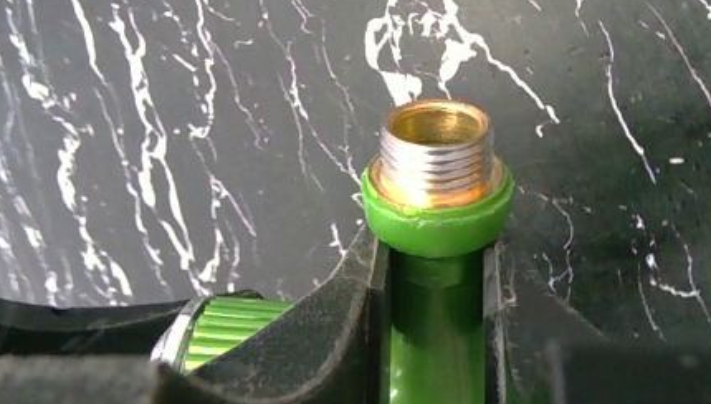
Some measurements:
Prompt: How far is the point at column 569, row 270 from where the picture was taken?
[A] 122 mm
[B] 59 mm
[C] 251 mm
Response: [C] 251 mm

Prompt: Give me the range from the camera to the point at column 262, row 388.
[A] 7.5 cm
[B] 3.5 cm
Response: [A] 7.5 cm

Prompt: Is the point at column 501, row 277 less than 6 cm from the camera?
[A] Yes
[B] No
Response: [B] No

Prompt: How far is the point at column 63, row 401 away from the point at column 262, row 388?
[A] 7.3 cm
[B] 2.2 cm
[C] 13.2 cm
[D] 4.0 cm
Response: [D] 4.0 cm

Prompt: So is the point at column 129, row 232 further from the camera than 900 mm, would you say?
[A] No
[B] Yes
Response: [A] No

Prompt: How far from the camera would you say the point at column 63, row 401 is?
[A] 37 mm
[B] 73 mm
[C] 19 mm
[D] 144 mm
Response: [A] 37 mm

